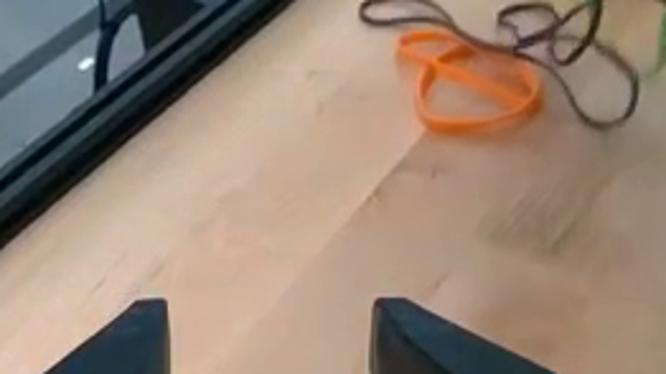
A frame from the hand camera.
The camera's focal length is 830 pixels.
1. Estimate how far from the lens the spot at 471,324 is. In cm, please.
It's 31.2 centimetres away.
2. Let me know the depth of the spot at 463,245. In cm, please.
I'd estimate 33.7 centimetres.
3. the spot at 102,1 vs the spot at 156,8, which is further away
The spot at 102,1 is deeper.
